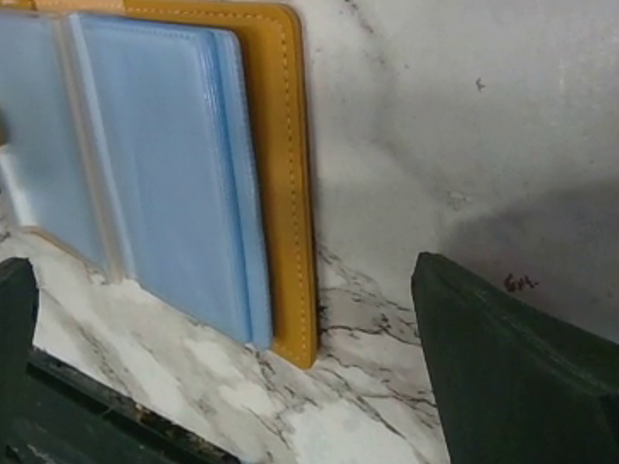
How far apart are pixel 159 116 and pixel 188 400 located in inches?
5.17

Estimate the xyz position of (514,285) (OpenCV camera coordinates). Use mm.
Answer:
(44, 11, 149)

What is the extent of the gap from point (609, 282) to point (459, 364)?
0.038 meters

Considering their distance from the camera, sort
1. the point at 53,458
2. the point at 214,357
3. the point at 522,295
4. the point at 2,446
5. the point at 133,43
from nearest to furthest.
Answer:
the point at 2,446 → the point at 522,295 → the point at 133,43 → the point at 214,357 → the point at 53,458

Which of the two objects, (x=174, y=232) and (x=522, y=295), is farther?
(x=174, y=232)

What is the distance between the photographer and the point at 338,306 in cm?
18.6

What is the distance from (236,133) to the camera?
167 mm

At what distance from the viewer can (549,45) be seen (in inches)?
4.75

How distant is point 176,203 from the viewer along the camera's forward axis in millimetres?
193

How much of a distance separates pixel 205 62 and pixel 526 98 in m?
0.075

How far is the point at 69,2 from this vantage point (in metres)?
0.193

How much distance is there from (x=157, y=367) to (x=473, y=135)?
17.8 cm

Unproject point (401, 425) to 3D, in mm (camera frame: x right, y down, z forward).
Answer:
(25, 54, 193)

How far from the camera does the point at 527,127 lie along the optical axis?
0.130 metres

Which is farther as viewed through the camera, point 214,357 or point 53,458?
point 53,458

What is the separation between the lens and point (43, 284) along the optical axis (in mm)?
306

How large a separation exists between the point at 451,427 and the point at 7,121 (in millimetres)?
189

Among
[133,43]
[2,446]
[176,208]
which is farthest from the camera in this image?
[176,208]

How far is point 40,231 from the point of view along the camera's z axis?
0.272m

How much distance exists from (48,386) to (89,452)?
43mm

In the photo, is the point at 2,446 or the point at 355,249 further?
the point at 355,249

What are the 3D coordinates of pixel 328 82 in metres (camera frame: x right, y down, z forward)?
(0.004, -0.034, 0.153)

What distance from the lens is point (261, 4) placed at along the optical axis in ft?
0.497
